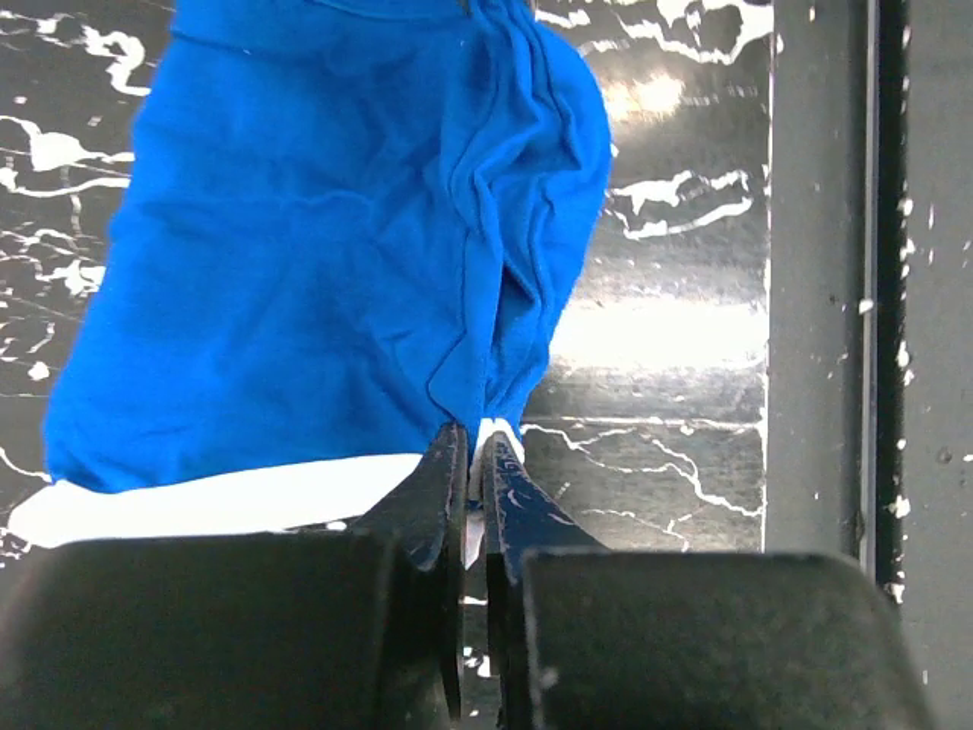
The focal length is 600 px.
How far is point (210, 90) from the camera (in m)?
0.19
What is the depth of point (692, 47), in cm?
20.1
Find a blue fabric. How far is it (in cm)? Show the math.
Location: (353, 227)
Endpoints: (111, 246), (586, 246)
Span in pixels = 586 - 111 = 475 px
Actual span ≈ 15.3 cm
Depth = focal length * actual span / span in pixels = 600 * 15.3 / 475 = 19.3 cm
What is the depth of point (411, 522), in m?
0.09
